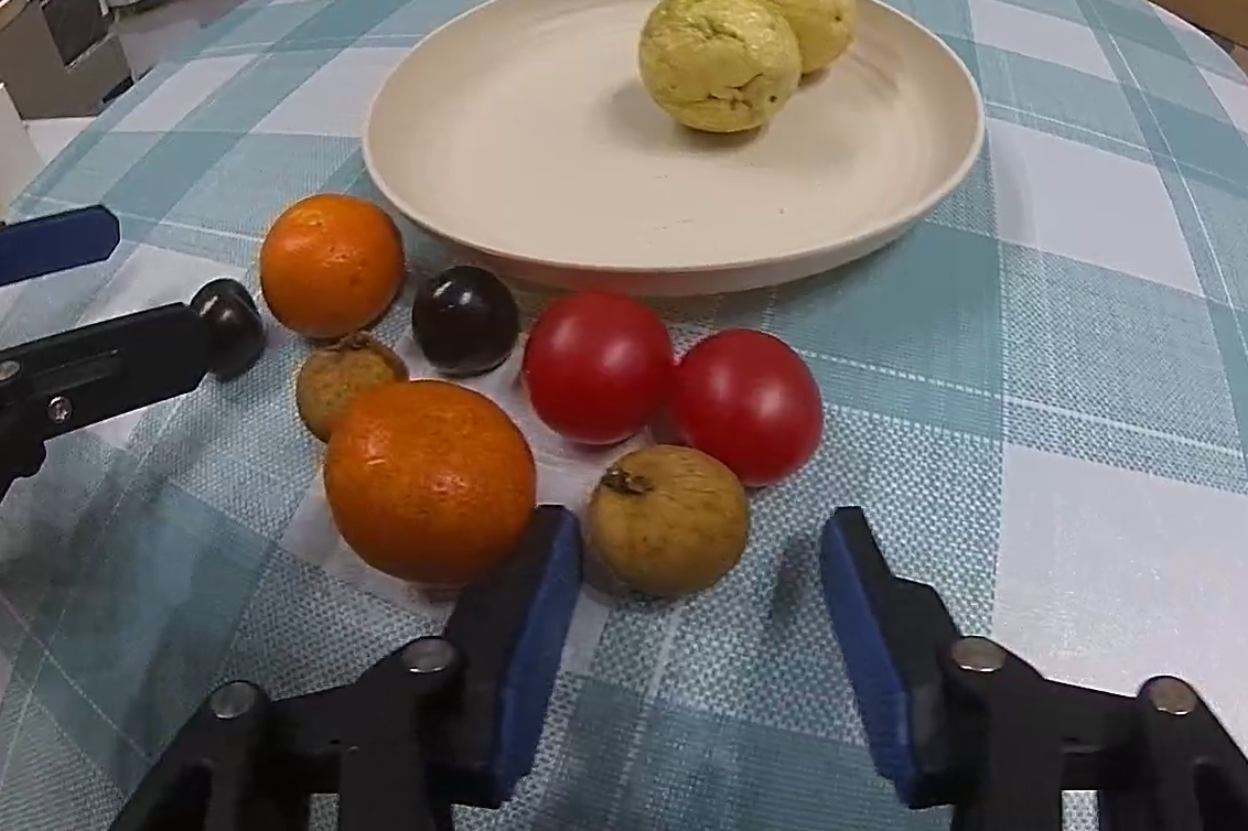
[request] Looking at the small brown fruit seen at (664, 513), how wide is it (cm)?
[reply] 2.7 cm
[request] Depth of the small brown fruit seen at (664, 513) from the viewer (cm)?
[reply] 10.8 cm
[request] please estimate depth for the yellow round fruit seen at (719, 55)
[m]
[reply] 0.176 m
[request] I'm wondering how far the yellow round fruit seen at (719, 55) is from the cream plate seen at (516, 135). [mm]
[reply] 79 mm
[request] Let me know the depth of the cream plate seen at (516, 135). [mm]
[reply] 215 mm
